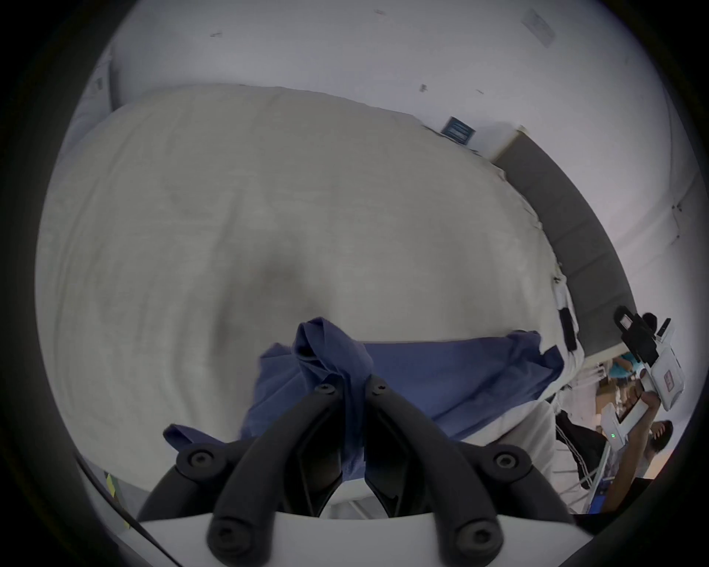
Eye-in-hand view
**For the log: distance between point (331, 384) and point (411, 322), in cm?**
Estimated: 20.1 cm.

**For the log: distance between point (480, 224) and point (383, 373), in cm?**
Estimated: 46.2 cm.

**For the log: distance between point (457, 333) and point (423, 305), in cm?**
Estimated: 7.7 cm.

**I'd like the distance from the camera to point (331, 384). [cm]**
It's about 9.4 cm away.

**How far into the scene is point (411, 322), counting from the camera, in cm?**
Roughly 27.5 cm.

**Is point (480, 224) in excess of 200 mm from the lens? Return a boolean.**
True

